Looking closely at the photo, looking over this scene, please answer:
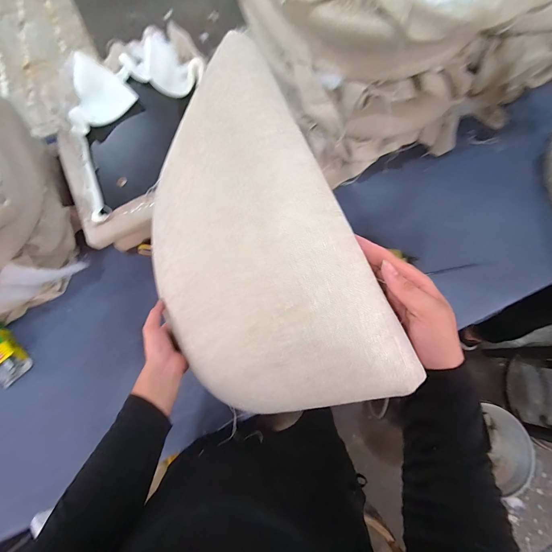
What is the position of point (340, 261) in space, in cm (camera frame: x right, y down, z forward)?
(6.4, -1.5, 28.6)

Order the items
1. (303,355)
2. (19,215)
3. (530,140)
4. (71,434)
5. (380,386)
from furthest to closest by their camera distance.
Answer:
(530,140) → (71,434) → (19,215) → (303,355) → (380,386)

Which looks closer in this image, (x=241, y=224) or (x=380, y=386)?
(x=380, y=386)

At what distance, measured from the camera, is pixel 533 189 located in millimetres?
786

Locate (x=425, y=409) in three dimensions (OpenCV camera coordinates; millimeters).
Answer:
(156, 140, 303)

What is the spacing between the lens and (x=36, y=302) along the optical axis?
0.76 m

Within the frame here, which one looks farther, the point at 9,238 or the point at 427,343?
the point at 9,238

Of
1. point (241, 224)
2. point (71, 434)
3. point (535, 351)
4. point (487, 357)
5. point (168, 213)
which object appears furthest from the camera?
point (487, 357)

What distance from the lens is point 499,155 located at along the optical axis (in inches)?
33.09

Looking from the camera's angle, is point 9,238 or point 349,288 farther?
point 9,238

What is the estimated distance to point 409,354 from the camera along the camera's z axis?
272 mm

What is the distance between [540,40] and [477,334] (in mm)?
1058

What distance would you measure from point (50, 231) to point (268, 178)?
619 mm

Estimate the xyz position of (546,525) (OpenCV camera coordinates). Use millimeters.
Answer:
(1118, 1031, 1197)

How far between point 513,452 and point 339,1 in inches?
56.75

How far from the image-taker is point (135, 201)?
0.68 m

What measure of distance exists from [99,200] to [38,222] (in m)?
0.14

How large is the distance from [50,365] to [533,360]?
173.8cm

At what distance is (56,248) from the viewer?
0.71 m

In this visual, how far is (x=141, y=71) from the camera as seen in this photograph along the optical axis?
766 mm

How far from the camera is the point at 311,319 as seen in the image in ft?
0.98

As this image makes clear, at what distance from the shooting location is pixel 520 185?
0.80 meters

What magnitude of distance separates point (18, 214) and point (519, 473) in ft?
5.48
